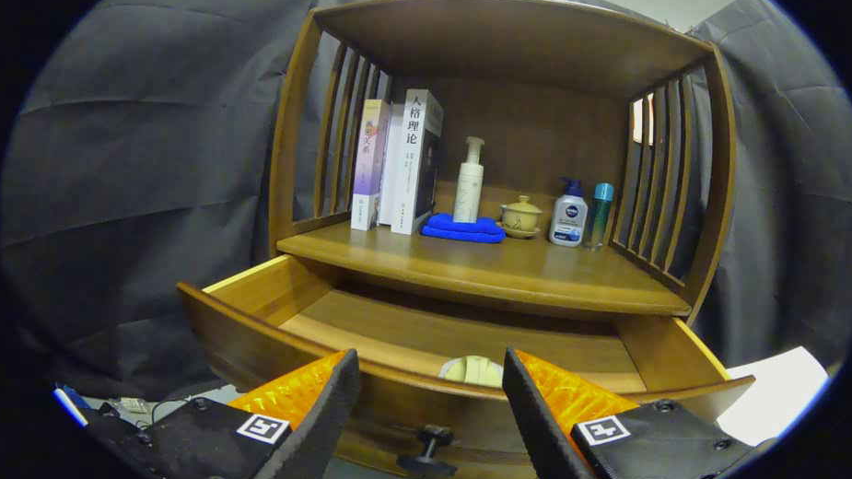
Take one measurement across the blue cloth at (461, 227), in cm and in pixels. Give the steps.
Physical size ≈ 13.5 cm
Edges: (423, 224), (505, 232)
Apparent size = √((505 − 423)² + (232 − 224)²) = 82 px
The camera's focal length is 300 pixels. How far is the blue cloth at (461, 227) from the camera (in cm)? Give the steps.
Depth = focal length × physical size ÷ apparent size = 300 × 13.5 ÷ 82 = 49.4 cm
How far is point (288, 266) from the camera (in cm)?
35.6
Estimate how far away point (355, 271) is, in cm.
50.9
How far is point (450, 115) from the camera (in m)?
0.607
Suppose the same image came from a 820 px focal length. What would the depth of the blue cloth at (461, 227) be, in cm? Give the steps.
Depth = focal length × physical size ÷ apparent size = 820 × 13.5 ÷ 82 = 135.0 cm
